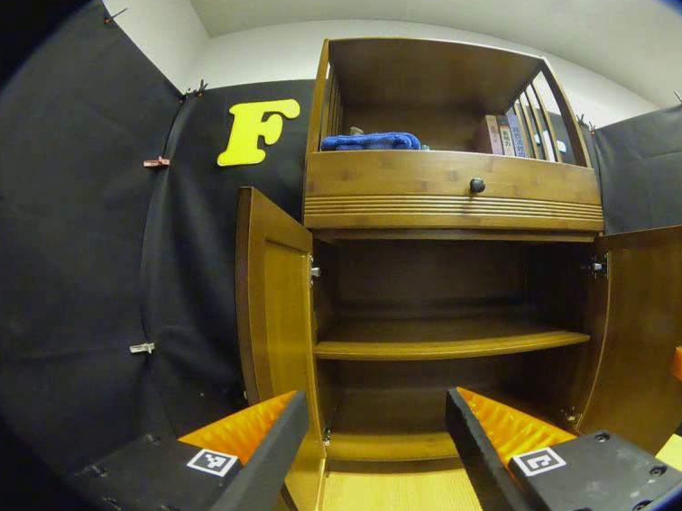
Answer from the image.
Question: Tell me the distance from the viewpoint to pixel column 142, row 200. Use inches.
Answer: Looks like 32.0 in.

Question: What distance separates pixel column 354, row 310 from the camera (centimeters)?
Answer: Around 78.7 cm.

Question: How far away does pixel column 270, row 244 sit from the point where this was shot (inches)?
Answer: Its depth is about 9.5 in.

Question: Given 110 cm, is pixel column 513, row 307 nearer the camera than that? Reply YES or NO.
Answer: YES

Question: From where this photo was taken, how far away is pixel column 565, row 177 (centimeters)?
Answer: I'd say 39.9 cm.

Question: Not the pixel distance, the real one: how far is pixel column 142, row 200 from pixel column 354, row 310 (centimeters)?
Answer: Looks like 82.9 cm.

